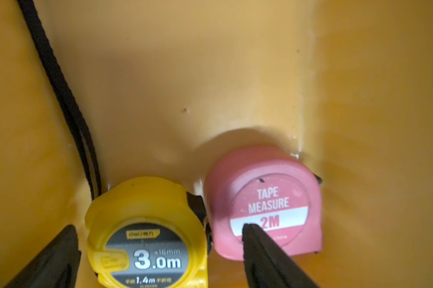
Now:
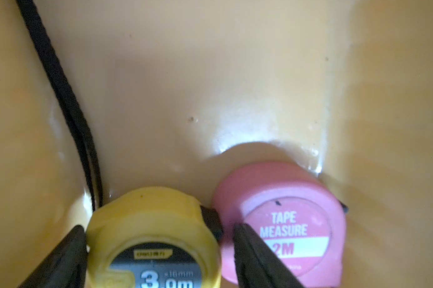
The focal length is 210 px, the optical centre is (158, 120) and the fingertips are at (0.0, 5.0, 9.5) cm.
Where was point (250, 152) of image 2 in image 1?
[237, 137]
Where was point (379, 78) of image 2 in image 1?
[342, 65]
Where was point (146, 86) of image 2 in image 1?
[141, 83]
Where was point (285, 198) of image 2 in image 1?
[267, 175]
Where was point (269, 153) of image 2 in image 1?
[254, 138]
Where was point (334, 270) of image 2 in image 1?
[315, 235]
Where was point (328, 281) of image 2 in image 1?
[311, 246]
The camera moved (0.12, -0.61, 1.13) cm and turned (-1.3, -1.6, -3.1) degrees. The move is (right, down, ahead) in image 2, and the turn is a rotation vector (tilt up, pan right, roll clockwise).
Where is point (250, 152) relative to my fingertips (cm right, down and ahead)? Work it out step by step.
Same point in image 1: (237, 137)
Lens distortion: small
Corrected for the turn = (237, 137) rotated by (1.3, 1.6, 3.1) degrees = (243, 137)
Parallax in y = 137 - 152 = -15 px
Pixels from centre = 137 - 120 = 17 px
Depth = (focal length * move down - pixels from centre * move ahead) / parallax = (210 * (-0.61) - 17 * 1.13) / (-15) = (-128.1 - 19.21) / (-15) = -147.31 / (-15) = 9.8 cm
Right of the camera = (x - centre x) * depth / focal length = (250 - 158) * 9.8 / 210 = 4.3 cm
Down from the camera = (y - centre y) * depth / focal length = (152 - 120) * 9.8 / 210 = 1.5 cm
Offset = (right, down, depth) - fingertips = (4.3, 1.5, 9.8) - (0.0, 5.0, 9.5) = (4.3, -3.5, 0.3) cm
Would the fingertips close on that exact spot? no
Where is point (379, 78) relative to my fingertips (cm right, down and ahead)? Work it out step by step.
Same point in image 1: (342, 65)
Lens distortion: small
Corrected for the turn = (342, 65) rotated by (1.3, 1.6, 3.1) degrees = (357, 69)
Parallax in x = 357 - 379 = -22 px
Pixels from centre = 357 - 158 = 199 px
Depth = (focal length * move right - pixels from centre * move ahead) / parallax = (210 * 0.12 - 199 * 1.13) / (-22) = (25.2 - 224.87) / (-22) = -199.67 / (-22) = 9.1 cm
Right of the camera = (x - centre x) * depth / focal length = (379 - 158) * 9.1 / 210 = 9.6 cm
Down from the camera = (y - centre y) * depth / focal length = (78 - 120) * 9.1 / 210 = -1.8 cm
Offset = (right, down, depth) - fingertips = (9.6, -1.8, 9.1) - (0.0, 5.0, 9.5) = (9.6, -6.8, -0.4) cm
Would the fingertips close on that exact spot? no
